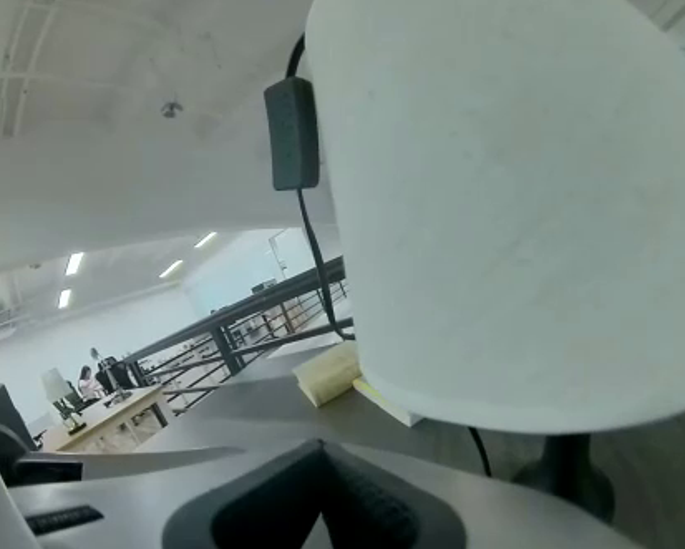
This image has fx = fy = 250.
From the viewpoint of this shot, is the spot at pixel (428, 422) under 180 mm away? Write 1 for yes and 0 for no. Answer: 0
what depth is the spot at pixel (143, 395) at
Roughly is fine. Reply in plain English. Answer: The spot at pixel (143, 395) sits about 1227 mm away.
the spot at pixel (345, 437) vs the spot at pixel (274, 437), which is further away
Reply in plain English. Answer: The spot at pixel (274, 437) lies farther out.
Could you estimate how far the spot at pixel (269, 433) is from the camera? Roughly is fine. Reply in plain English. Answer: I'd estimate 408 mm.
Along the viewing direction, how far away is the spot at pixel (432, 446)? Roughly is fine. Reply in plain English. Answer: I'd estimate 256 mm.
